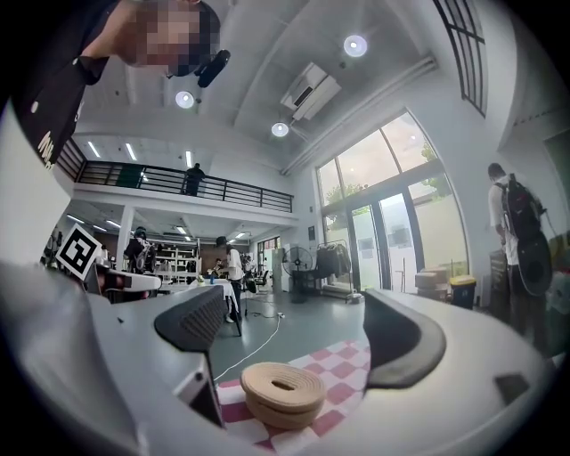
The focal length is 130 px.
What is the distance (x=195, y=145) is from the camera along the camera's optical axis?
12.795ft

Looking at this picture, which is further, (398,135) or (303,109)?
(303,109)

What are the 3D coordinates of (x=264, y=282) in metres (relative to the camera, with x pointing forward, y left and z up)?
(5.346, 1.026, -2.499)

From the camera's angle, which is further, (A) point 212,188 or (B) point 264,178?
(B) point 264,178

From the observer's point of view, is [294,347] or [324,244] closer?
[294,347]

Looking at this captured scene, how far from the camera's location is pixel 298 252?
4.15m

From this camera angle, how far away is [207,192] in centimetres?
375.1

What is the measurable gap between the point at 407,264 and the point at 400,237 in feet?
2.05

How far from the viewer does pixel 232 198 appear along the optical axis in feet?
13.93

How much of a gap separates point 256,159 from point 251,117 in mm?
1671

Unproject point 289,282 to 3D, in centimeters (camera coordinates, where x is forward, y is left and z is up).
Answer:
(445.2, 0.4, -206.4)

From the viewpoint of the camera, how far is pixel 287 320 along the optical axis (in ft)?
7.10

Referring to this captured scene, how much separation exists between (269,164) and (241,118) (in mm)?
2122

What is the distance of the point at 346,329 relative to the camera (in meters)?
1.62

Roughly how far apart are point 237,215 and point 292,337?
3.47 meters

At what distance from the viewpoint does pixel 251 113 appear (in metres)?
3.97

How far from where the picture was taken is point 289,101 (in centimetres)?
299.3
